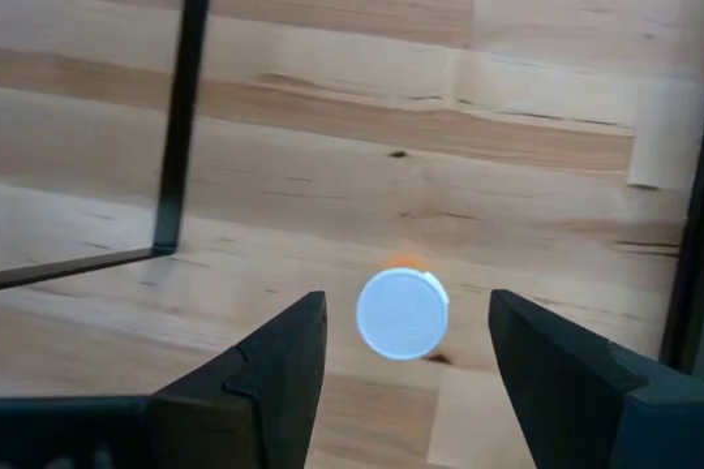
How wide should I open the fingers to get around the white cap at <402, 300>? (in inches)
It measures about 1.0 inches.
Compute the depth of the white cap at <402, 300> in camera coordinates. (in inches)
It's roughly 4.9 inches from the lens.
